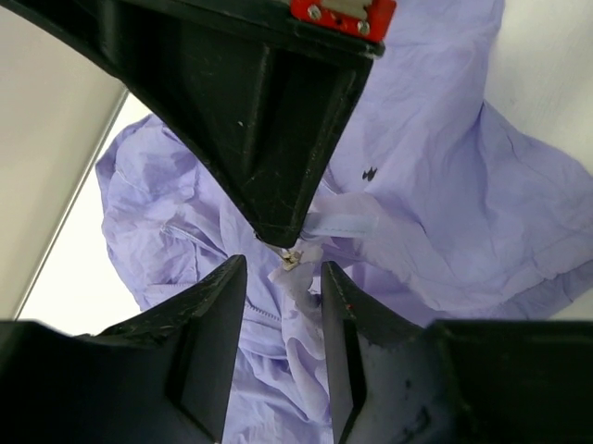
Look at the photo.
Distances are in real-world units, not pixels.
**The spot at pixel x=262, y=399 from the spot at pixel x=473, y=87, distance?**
32.7 centimeters

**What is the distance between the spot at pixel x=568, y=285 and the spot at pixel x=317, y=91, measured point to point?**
28.1 centimeters

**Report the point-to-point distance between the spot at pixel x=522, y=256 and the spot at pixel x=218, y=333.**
25.5 centimeters

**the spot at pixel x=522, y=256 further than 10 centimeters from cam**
yep

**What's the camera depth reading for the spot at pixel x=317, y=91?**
9.9 centimeters

